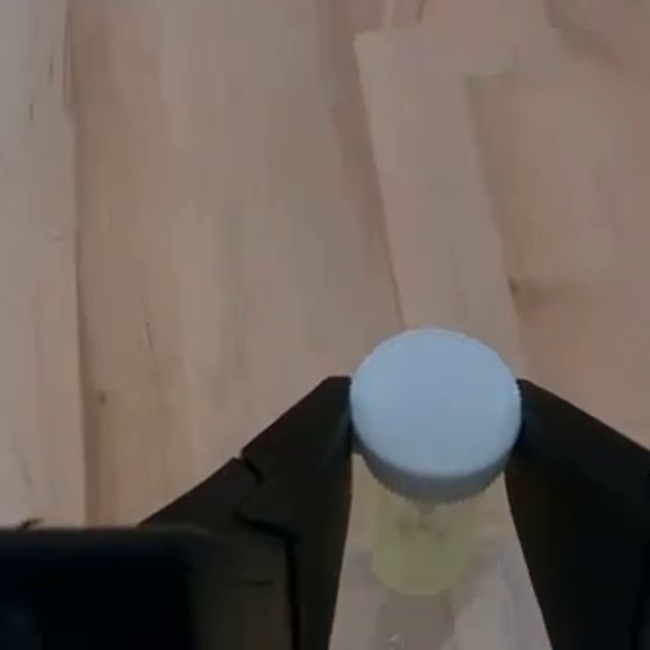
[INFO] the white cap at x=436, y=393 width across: 1.0in
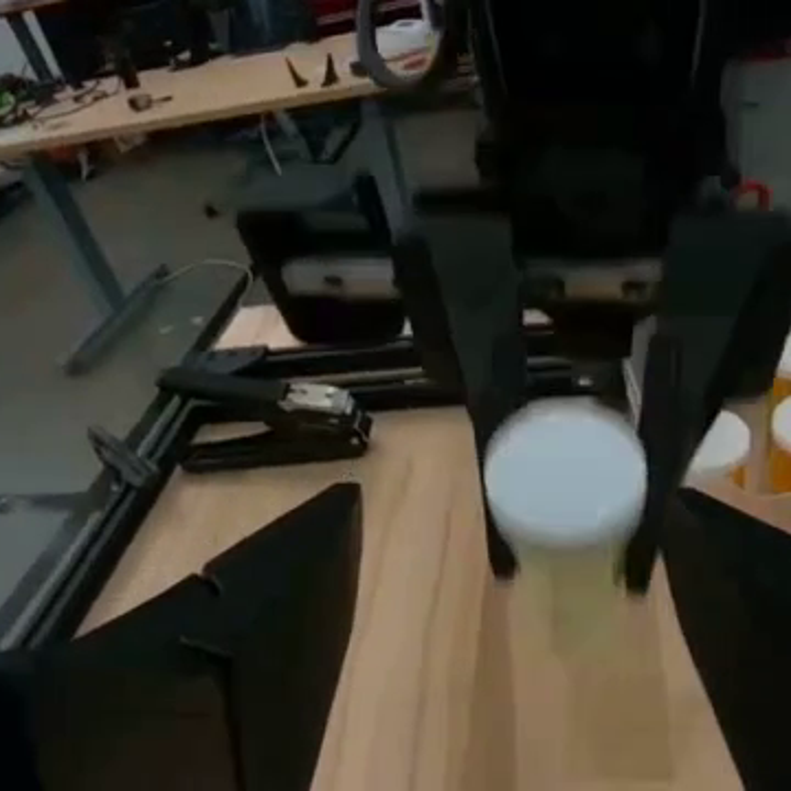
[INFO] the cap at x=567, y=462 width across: 1.0in
